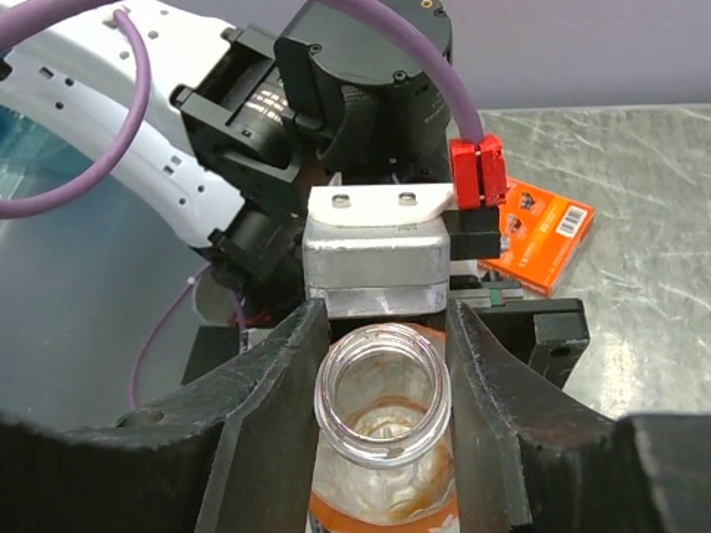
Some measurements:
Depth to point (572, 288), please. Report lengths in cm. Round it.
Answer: Maybe 55 cm.
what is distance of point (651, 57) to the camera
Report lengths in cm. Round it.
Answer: It's roughly 60 cm from the lens.
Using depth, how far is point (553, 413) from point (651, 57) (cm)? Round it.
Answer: About 66 cm, straight-line.
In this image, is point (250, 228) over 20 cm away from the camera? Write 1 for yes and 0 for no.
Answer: 1
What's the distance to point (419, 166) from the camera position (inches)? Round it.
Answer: Roughly 10 in.
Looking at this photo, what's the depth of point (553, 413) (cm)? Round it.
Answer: It's 8 cm away.
